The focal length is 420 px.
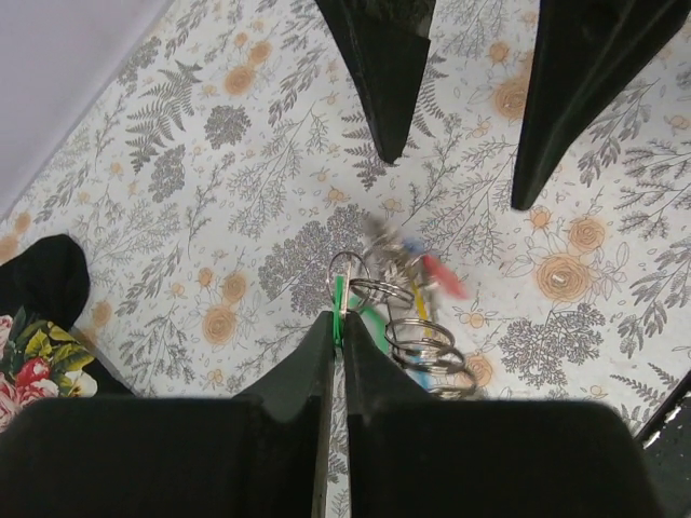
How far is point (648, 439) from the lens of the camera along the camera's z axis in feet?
1.00

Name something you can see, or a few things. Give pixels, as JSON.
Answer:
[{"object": "keyring", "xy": [373, 286]}, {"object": "green-headed key", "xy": [338, 297]}]

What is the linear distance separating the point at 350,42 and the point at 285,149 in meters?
0.32

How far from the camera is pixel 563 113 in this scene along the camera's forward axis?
120 mm

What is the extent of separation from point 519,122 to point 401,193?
0.414ft

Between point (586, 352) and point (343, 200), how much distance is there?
25.3 centimetres

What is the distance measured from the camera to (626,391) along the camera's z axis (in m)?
0.32

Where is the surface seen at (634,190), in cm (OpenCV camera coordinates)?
(23.7, -6.1, 34.4)

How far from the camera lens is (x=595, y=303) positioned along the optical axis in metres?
0.34

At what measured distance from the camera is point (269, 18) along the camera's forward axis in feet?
1.66

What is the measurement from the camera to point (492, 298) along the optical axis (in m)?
0.36

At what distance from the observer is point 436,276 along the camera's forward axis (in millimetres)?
378

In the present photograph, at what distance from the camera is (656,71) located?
35.9 cm

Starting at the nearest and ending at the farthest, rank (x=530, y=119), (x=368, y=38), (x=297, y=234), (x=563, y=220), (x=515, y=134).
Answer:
(x=530, y=119) → (x=368, y=38) → (x=563, y=220) → (x=515, y=134) → (x=297, y=234)

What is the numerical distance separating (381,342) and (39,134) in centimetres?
54.8

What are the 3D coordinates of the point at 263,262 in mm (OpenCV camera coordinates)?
(-87, -2, 434)

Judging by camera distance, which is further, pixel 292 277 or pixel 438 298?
pixel 292 277

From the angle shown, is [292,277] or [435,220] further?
[292,277]
